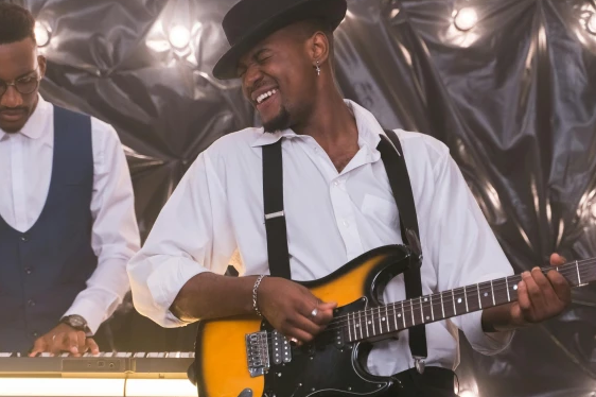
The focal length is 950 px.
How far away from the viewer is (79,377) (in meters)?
2.84

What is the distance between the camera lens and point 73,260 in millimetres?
3087

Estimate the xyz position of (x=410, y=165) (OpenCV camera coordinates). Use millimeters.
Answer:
(317, -94, 2683)

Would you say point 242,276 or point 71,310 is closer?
point 242,276

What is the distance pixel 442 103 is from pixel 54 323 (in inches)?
63.2

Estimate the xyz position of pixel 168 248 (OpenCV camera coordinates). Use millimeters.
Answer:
(-363, 141, 2653)

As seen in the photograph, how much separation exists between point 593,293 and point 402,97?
1.00 metres

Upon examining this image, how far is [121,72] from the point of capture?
342cm

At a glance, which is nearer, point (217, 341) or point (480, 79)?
point (217, 341)

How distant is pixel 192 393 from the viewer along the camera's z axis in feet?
9.44

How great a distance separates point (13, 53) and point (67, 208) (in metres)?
0.56

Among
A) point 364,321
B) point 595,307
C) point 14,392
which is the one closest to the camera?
point 364,321

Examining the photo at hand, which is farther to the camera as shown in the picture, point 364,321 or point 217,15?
point 217,15

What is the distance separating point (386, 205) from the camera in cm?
261

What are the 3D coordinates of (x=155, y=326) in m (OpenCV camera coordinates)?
(-0.50, 0.44, 3.30)

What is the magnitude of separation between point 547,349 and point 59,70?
6.61ft

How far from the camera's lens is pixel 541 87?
11.7ft

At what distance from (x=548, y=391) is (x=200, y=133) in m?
1.57

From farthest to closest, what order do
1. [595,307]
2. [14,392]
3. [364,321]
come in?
[595,307] > [14,392] > [364,321]

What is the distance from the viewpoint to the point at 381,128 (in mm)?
2764

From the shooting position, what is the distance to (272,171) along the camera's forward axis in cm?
264

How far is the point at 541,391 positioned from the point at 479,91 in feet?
3.67

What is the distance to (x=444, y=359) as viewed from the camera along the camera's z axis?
246 cm
